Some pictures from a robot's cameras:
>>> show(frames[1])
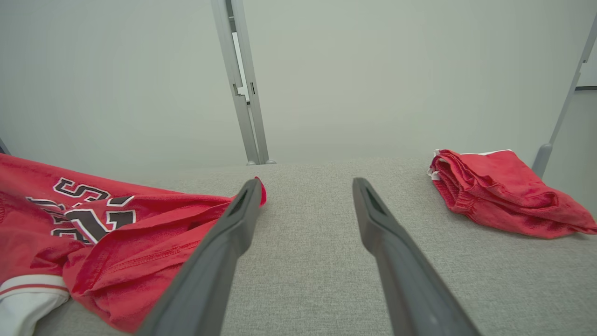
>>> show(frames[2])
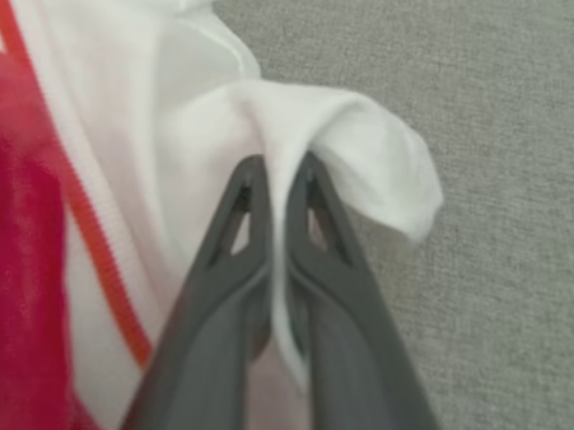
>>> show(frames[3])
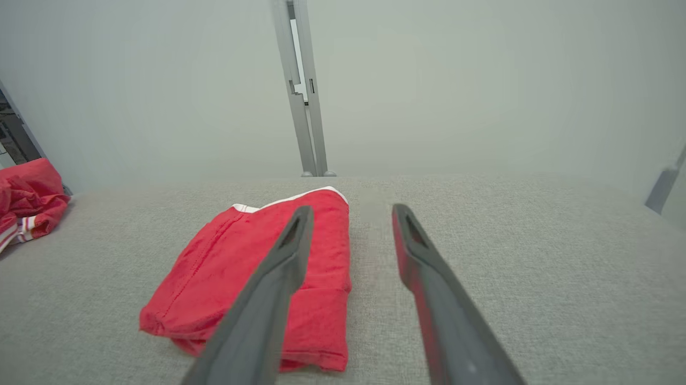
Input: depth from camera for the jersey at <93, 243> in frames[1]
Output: Approximately 9.2 inches.
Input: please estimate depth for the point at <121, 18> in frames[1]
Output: Approximately 24.8 inches.
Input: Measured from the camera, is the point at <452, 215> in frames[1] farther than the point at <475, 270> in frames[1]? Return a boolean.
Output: True
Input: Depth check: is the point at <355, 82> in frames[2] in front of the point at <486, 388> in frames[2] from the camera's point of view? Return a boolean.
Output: False
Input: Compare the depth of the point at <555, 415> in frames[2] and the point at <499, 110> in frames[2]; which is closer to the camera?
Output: The point at <555, 415> in frames[2].
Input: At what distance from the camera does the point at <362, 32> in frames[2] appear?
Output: Approximately 8.2 inches.
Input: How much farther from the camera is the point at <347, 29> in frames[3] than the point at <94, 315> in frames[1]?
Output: 15.6 inches.
